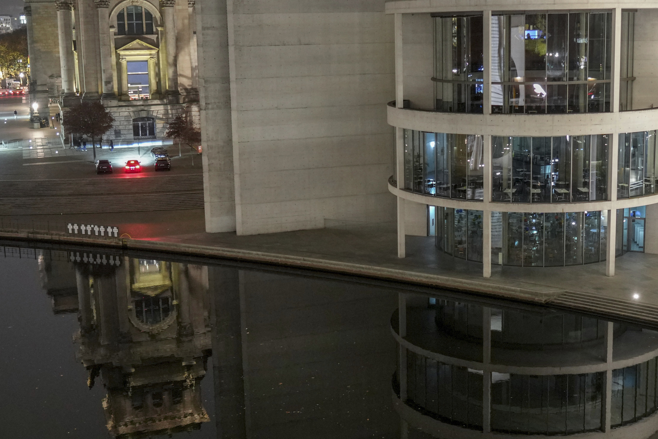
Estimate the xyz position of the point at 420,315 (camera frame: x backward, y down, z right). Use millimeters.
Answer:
(-28666, 3031, 2919)

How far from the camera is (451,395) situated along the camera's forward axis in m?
22.7

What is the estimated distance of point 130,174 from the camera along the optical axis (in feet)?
185

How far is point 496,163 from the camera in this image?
31.4 metres

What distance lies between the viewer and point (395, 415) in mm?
21662

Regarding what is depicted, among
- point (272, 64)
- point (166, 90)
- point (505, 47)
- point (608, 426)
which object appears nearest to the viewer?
point (608, 426)

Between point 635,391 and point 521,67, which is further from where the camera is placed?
point 521,67

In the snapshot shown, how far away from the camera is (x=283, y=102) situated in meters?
37.9

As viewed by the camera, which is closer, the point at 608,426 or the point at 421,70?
the point at 608,426

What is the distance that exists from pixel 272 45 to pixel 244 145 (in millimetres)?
4299

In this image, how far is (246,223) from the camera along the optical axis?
38.7 meters

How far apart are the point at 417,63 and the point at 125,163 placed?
3070cm

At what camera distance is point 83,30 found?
78332 mm

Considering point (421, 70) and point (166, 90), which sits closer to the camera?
point (421, 70)

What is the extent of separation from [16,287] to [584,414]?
21.7 meters

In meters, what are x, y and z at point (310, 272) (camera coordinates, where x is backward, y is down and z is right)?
(-33.69, 1.96, -0.64)

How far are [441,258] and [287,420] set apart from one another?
45.0ft

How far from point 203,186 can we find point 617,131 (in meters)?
22.7

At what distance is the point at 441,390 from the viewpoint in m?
23.0

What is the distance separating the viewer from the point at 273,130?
38.1m

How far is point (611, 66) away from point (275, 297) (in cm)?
1396

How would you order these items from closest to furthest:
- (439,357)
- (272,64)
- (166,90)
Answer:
(439,357), (272,64), (166,90)

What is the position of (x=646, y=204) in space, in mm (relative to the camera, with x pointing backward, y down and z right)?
(-30956, -532, 11094)
